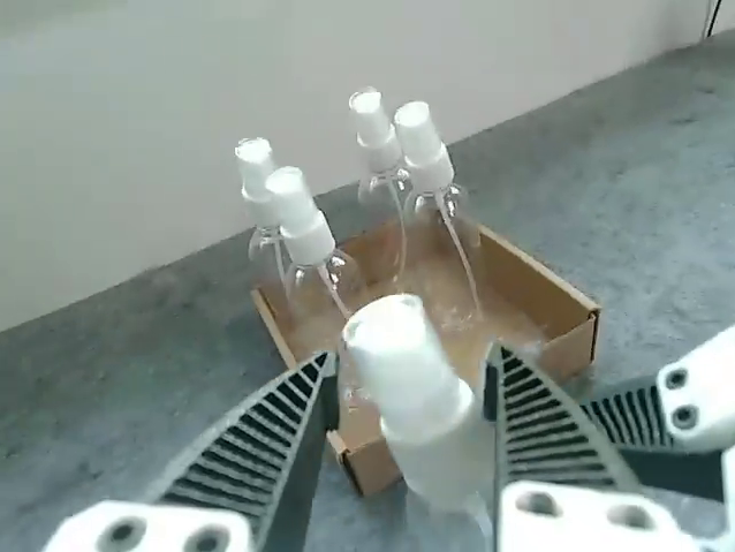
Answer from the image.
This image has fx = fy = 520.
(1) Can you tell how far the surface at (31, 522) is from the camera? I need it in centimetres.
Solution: Approximately 29.0 centimetres.
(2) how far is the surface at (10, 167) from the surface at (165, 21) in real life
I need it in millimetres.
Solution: Approximately 159 millimetres.
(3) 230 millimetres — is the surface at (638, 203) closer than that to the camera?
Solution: No.
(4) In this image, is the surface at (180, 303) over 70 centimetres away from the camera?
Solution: No.
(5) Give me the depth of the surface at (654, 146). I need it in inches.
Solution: Estimated at 17.9 inches.
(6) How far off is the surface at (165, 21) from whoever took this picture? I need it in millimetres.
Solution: It's 374 millimetres away.
